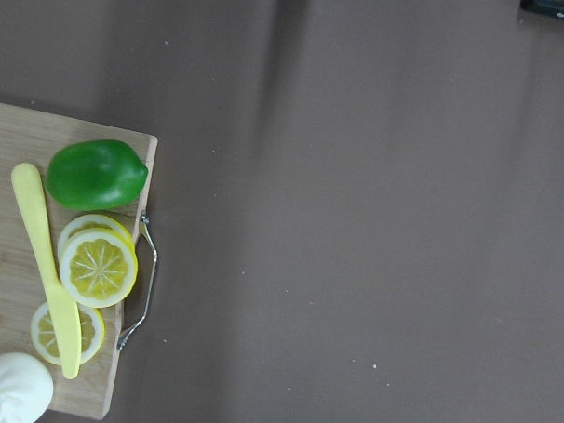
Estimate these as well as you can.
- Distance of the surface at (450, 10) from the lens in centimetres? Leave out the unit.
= 32.8
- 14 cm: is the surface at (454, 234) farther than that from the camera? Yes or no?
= Yes
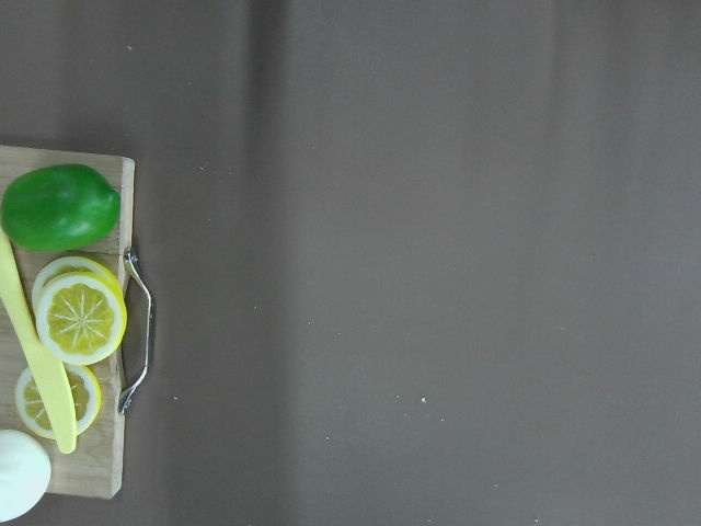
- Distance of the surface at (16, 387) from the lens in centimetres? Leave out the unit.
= 34.2
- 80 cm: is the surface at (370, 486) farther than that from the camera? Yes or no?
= No
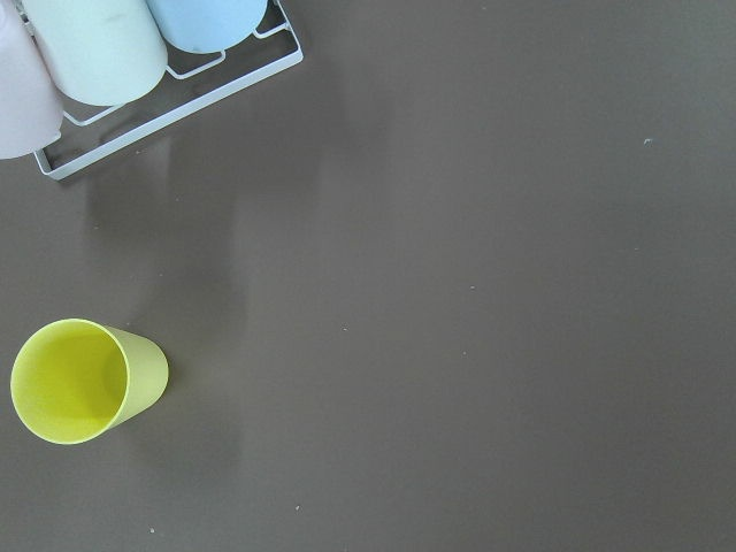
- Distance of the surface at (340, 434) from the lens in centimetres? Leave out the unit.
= 39.8
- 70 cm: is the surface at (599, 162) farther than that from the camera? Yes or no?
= No
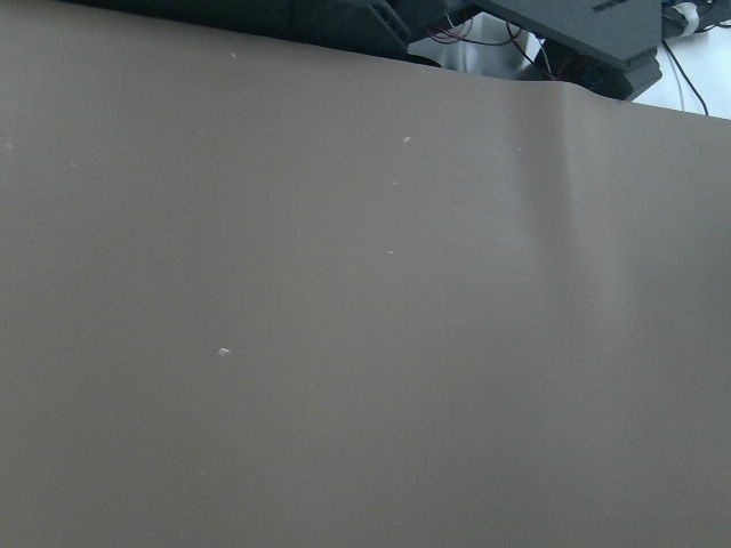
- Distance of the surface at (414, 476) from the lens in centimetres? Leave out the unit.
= 41.5
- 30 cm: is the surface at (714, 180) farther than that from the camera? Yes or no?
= Yes
